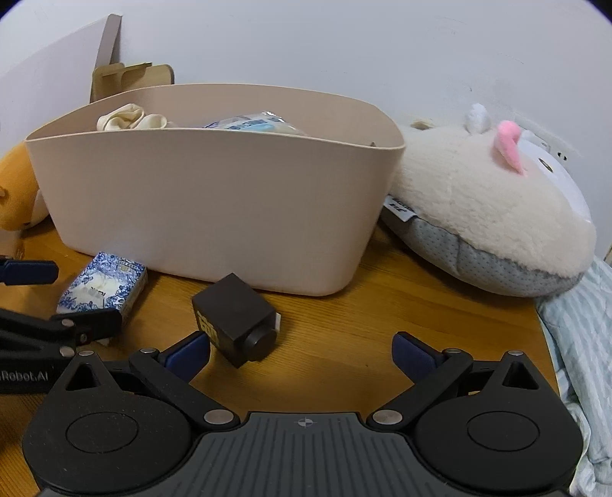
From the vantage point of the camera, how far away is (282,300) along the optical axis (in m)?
0.204

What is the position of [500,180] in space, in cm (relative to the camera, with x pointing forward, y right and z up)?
(16.2, 14.0, 6.3)

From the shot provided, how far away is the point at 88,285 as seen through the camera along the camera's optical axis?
162 mm

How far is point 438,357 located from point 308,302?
4.83 inches

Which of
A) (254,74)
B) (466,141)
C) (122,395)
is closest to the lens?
(122,395)

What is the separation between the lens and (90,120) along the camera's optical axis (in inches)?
8.23

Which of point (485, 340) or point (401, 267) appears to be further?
point (401, 267)

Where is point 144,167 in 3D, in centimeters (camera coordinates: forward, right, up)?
(13.0, -8.6, 5.4)

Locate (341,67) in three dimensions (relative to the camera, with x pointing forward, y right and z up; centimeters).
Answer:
(36.4, 5.9, 31.3)

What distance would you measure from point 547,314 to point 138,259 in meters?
0.418

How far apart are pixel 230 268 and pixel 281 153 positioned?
0.088 m

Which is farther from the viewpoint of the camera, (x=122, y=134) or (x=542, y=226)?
(x=542, y=226)

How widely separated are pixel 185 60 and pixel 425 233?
1.695 feet

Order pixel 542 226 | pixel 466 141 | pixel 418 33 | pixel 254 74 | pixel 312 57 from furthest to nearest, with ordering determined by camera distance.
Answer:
pixel 254 74, pixel 312 57, pixel 418 33, pixel 466 141, pixel 542 226

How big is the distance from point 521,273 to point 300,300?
0.169 meters

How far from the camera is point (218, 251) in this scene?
171 mm

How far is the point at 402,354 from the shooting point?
12.0cm

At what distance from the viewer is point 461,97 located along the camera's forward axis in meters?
0.339

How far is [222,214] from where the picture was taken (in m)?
0.151

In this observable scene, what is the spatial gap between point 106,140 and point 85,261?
137mm

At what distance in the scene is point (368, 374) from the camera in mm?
168

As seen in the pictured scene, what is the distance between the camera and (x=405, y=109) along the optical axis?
381mm

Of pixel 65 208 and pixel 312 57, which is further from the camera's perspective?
pixel 312 57
